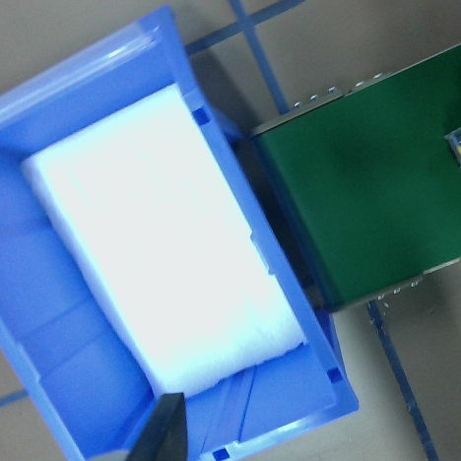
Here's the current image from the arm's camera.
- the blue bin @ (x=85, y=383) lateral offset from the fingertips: Left by 17.0 cm.
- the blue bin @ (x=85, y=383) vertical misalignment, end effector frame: Down by 7.7 cm.
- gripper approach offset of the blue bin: 18.5 cm.
